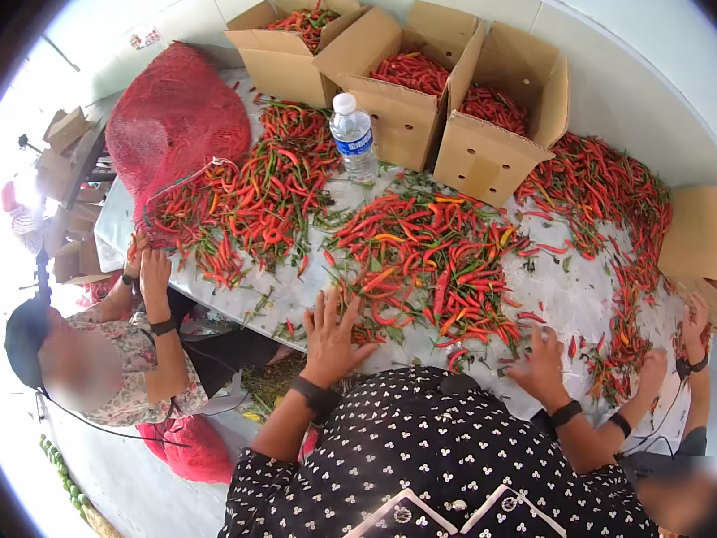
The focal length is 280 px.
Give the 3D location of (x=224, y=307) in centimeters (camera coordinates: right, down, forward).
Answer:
(-27.6, 7.5, 51.5)

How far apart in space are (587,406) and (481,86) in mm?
748

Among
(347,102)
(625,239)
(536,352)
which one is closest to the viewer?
(347,102)

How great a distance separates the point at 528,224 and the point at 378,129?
35.9 cm

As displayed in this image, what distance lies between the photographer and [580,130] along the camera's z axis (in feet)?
1.542

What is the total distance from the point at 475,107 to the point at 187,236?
664 mm

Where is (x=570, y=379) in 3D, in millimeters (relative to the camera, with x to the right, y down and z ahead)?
(445, 228, 418)

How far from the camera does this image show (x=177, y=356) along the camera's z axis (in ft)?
1.599

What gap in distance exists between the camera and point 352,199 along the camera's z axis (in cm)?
53.4

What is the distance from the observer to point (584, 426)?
26.8 centimetres

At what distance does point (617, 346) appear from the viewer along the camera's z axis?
0.410 m

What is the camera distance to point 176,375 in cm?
48.4

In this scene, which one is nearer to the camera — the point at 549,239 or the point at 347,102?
the point at 347,102

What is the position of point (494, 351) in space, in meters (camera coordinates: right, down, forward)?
(0.252, 0.153, 0.452)

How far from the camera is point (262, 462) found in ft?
0.908

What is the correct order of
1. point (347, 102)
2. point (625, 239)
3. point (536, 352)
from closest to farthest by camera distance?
point (347, 102) → point (536, 352) → point (625, 239)

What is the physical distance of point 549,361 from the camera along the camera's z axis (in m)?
0.387

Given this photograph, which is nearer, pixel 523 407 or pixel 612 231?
pixel 523 407

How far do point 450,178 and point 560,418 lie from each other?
0.469m

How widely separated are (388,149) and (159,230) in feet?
1.904

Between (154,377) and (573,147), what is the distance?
1.110 metres

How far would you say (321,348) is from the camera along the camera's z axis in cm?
43.1
